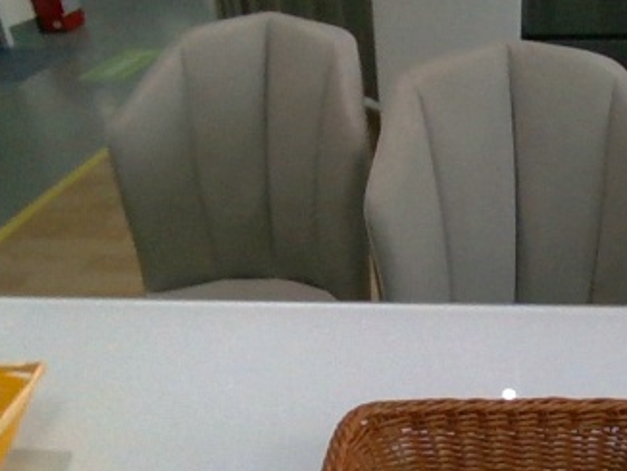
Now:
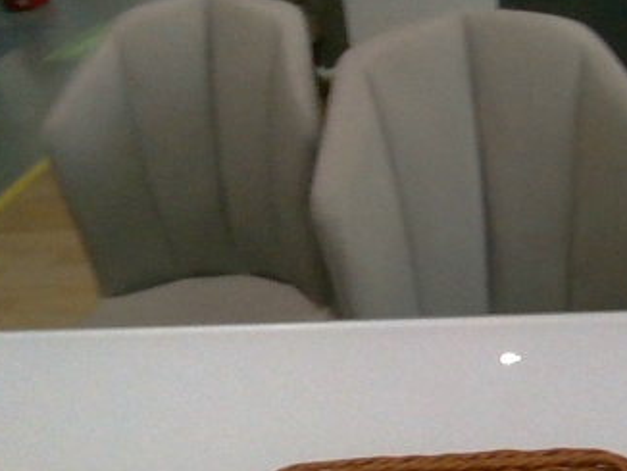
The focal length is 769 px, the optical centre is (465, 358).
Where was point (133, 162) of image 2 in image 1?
[187, 167]
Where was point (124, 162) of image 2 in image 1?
[178, 166]
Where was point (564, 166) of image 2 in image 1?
[593, 185]
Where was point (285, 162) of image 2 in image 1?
[331, 173]
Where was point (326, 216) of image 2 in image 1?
[375, 217]
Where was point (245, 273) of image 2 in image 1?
[281, 278]
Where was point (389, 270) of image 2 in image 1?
[428, 272]
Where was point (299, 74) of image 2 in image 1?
[350, 93]
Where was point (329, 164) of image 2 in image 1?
[381, 171]
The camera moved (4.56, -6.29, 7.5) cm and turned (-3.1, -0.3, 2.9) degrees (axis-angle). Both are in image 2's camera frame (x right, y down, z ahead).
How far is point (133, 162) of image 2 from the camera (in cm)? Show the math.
Same point in image 1: (187, 167)
Lens distortion: small
Corrected for the turn = (187, 167) rotated by (3.1, 0.3, -2.9) degrees = (177, 137)
Shift in x = 177 − 133 = 44 px
Pixels from centre = 177 − 465 = -288 px
Depth = (focal length × move right − pixels from centre × move ahead) ÷ shift = (769 × 4.56 − (-288) × 7.5) ÷ 44 = (3506.64 − (-2160)) ÷ 44 = 5666.64 ÷ 44 = 128.8 cm
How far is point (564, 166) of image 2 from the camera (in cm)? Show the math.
Same point in image 1: (593, 185)
Lens distortion: small
Corrected for the turn = (593, 185) rotated by (3.1, 0.3, -2.9) degrees = (589, 134)
Shift in y = 134 − 166 = -32 px
Pixels from centre = 134 − 358 = -224 px
Depth = (focal length × move down − pixels from centre × move ahead) ÷ shift = (769 × (-6.29) − (-224) × 7.5) ÷ (-32) = (-4837.01 − (-1680)) ÷ (-32) = -3157.01 ÷ (-32) = 98.7 cm
